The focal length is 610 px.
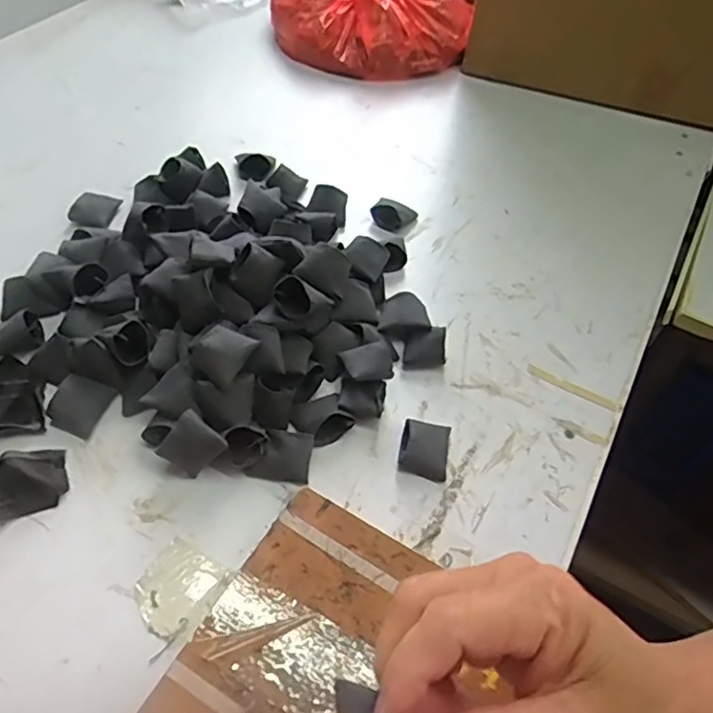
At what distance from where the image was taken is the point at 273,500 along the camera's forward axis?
0.427m

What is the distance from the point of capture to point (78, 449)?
1.453 feet

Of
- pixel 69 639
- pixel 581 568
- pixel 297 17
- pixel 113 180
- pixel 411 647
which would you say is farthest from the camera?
pixel 581 568

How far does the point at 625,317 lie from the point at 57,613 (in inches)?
19.98

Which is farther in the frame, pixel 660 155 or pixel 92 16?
pixel 92 16

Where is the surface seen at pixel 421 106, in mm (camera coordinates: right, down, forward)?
(79, -304, 744)

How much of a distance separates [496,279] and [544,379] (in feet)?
0.373

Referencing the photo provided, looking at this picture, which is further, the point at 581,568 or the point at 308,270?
the point at 581,568

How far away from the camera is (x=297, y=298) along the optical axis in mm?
463

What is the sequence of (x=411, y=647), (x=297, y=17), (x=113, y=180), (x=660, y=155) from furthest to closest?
(x=297, y=17)
(x=660, y=155)
(x=113, y=180)
(x=411, y=647)

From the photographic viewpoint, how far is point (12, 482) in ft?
1.337

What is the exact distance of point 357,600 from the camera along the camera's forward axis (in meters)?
0.378

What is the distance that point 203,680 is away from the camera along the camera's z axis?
343 mm

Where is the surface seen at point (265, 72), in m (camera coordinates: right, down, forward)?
(-0.120, -0.374, 0.802)

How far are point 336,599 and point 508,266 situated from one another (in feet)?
1.170

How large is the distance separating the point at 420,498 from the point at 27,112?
63.8cm

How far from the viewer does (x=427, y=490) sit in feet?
1.443

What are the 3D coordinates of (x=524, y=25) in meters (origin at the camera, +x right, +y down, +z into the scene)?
(0.298, -0.589, 1.086)

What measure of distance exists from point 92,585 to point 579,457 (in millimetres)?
354

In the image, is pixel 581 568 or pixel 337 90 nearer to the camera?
pixel 337 90

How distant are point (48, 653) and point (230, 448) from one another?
0.524 ft

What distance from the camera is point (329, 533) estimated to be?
1.324 feet

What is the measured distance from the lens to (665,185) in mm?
723
